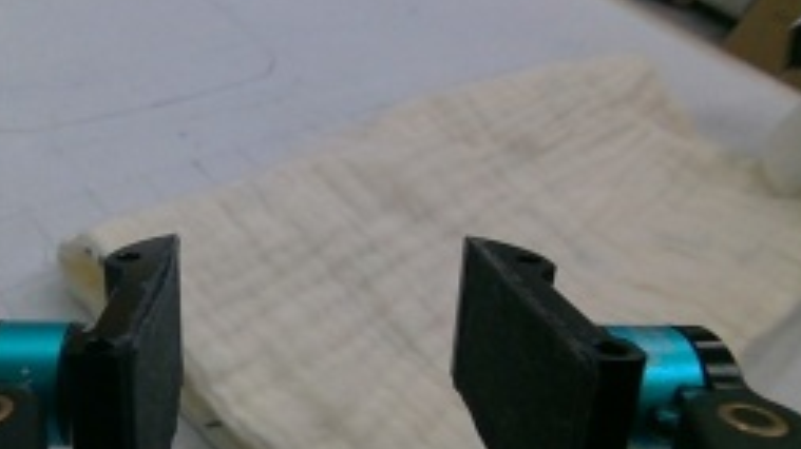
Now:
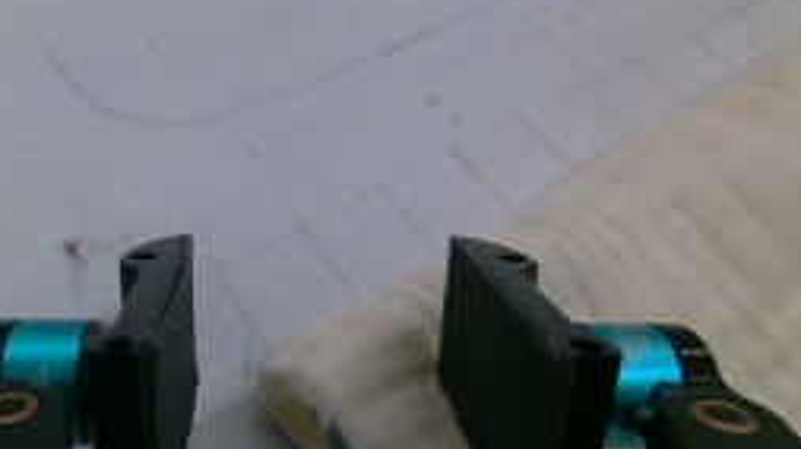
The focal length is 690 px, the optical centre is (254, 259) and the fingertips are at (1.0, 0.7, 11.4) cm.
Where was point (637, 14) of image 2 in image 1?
[320, 102]
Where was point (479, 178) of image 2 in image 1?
[208, 177]
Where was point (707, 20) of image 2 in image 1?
[363, 109]
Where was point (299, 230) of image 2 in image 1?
[86, 194]
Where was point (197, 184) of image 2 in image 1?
[18, 165]
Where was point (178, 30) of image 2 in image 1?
[11, 78]
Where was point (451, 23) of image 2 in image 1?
[199, 94]
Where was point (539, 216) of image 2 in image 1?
[242, 197]
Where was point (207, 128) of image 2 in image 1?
[27, 134]
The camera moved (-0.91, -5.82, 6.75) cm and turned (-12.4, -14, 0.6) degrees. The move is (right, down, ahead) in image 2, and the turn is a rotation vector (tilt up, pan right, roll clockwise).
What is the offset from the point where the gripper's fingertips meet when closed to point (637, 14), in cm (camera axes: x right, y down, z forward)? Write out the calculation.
Match in image 1: (320, 102)
Lens distortion: small
Without the rotation = (320, 102) rotated by (12.4, 14, -0.6) degrees = (509, -83)
Shift in x = 509 - 637 = -128 px
Pixels from centre = 509 - 254 = 255 px
Depth = (focal length * move right - pixels from centre * move ahead) / shift = (690 * (-0.91) - 255 * 6.75) / (-128) = (-627.9 - 1721.25) / (-128) = -2349.15 / (-128) = 18.4 cm
Right of the camera ≈ 10.4 cm
Down from the camera ≈ -6.6 cm
From the fingertips = (right, down, depth) - fingertips = (10.4, -6.6, 18.4) - (1.0, 0.7, 11.4) = (9.4, -7.3, 7.0) cm
Between the fingers? no
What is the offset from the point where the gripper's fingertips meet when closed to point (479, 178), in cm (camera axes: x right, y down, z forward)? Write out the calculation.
Match in image 1: (208, 177)
Lens distortion: small
Without the rotation = (208, 177) rotated by (12.4, 14, -0.6) degrees = (379, 16)
Shift in y = 16 - 178 = -162 px
Pixels from centre = 16 - 259 = -243 px
Depth = (focal length * move down - pixels from centre * move ahead) / shift = (690 * (-5.82) - (-243) * 6.75) / (-162) = (-4015.8 - (-1640.25)) / (-162) = -2375.55 / (-162) = 14.7 cm
Right of the camera = (x - centre x) * depth / focal length = (479 - 254) * 14.7 / 690 = 4.8 cm
Down from the camera = (y - centre y) * depth / focal length = (178 - 259) * 14.7 / 690 = -1.7 cm
From the fingertips = (right, down, depth) - fingertips = (4.8, -1.7, 14.7) - (1.0, 0.7, 11.4) = (3.8, -2.4, 3.3) cm
Between the fingers? no
